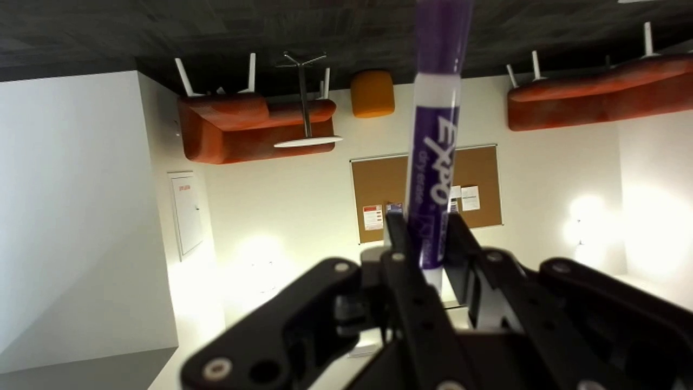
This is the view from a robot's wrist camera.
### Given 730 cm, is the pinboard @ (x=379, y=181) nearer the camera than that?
Yes

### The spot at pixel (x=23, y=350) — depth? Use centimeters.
About 309 cm.

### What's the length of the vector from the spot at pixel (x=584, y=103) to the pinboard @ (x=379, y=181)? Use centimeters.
My estimate is 257 cm.

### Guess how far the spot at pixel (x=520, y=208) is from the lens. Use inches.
Roughly 193 in.

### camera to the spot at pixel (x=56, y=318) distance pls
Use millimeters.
I'd estimate 3099 mm.

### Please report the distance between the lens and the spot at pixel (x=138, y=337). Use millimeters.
The depth is 3162 mm.

